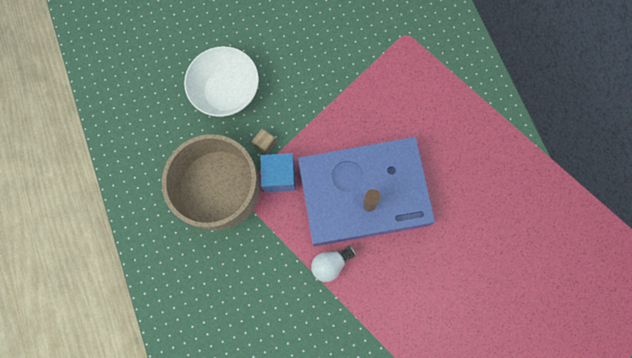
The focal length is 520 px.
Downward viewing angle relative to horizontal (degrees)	77
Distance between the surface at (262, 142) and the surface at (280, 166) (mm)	46
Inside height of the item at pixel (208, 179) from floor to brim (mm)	50
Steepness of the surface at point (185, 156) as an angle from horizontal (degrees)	88
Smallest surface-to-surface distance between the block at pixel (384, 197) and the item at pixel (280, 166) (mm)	6
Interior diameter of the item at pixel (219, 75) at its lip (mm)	90
